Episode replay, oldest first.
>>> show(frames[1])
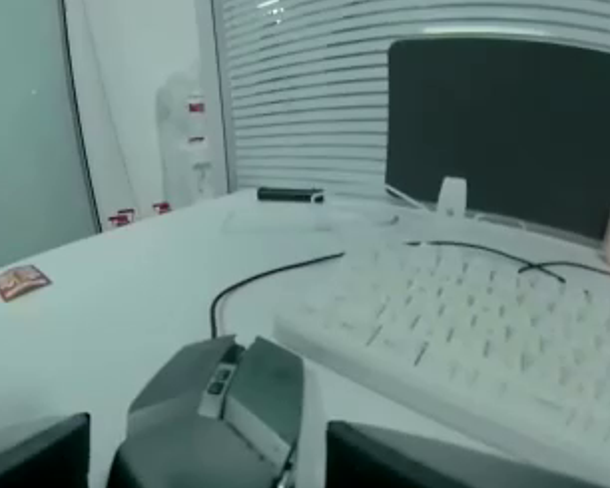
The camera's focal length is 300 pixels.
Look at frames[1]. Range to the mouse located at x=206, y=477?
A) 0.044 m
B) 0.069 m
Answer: B
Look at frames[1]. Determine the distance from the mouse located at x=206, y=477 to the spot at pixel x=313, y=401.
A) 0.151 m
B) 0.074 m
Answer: B
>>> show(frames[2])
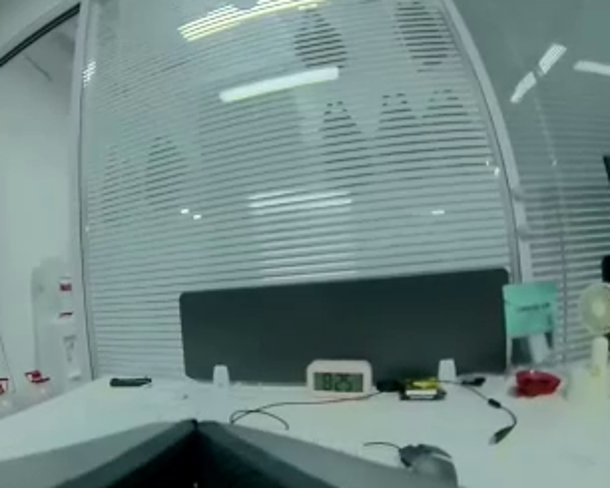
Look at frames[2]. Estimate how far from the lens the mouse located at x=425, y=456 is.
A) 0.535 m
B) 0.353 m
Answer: B
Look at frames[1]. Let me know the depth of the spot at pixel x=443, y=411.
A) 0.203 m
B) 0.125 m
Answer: B
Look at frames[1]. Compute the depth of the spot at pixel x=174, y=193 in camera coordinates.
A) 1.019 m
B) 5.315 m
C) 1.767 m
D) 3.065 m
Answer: C
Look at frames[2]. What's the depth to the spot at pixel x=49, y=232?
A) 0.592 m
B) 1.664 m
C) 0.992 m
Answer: B
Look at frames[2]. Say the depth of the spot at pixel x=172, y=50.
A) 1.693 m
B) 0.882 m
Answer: B
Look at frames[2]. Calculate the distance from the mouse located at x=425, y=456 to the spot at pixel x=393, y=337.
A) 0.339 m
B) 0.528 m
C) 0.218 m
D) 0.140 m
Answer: A
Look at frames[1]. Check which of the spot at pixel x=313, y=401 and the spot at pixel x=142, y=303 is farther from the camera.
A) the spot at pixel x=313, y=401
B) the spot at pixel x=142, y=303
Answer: B
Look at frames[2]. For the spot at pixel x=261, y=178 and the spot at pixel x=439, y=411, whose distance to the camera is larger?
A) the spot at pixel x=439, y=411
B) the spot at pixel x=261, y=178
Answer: B
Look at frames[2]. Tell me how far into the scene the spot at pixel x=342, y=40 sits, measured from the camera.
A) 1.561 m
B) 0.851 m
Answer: B
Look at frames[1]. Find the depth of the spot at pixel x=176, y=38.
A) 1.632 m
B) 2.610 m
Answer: A
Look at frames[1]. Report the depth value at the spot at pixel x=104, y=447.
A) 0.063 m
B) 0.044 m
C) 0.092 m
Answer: C
